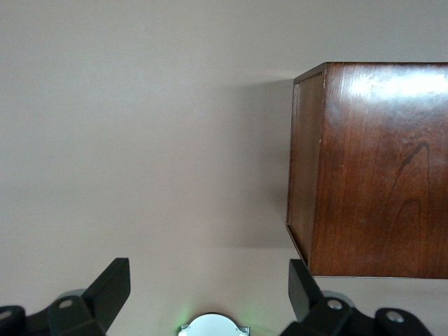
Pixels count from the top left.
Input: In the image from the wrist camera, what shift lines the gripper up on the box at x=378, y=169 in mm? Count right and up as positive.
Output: +244, +43
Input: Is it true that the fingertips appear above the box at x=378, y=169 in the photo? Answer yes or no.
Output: No
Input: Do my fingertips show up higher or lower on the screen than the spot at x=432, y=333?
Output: Higher
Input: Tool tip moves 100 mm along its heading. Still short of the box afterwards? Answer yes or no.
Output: Yes
